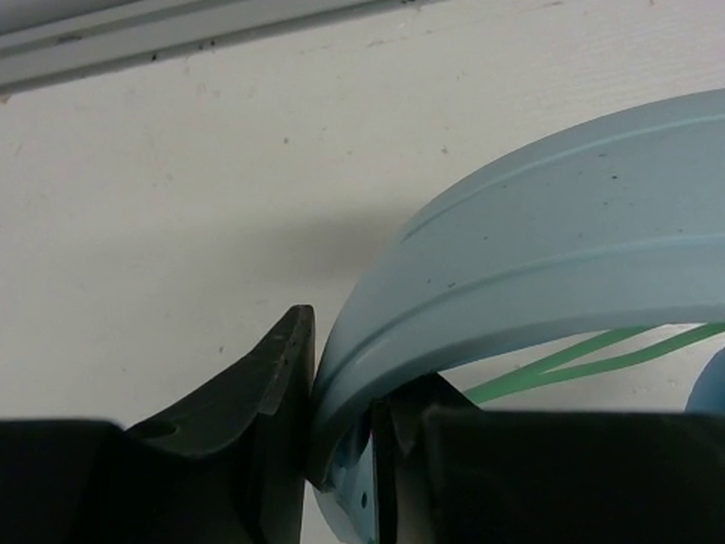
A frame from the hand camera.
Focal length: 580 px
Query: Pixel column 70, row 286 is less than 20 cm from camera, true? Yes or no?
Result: No.
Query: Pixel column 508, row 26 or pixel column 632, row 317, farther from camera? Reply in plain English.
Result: Pixel column 508, row 26 lies farther out.
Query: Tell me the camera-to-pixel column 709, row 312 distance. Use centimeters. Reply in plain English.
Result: Maybe 7.0 cm.
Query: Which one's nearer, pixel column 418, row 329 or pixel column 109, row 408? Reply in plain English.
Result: The closer one is pixel column 418, row 329.
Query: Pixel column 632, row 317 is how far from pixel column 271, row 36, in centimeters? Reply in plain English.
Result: Somewhere around 37.9 cm.
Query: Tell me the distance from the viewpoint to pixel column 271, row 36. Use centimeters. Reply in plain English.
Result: I'd estimate 39.7 cm.
